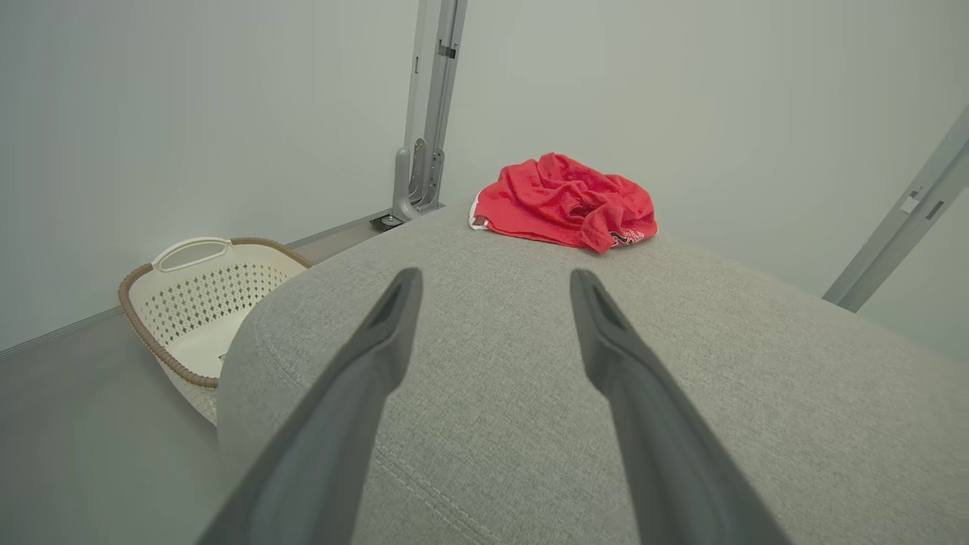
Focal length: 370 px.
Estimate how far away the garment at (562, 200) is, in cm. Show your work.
Physical size ≈ 22.6 cm
Opposite edges: (487, 186), (656, 219)
Apparent size = sqrt((656 - 487)^2 + (219 - 186)^2) = 172 px
Distance from the camera = focal length * physical size / apparent size = 370 * 22.6 / 172 = 48.6 cm
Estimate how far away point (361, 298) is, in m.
0.30
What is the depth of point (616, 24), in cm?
72.8
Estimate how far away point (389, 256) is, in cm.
35.2
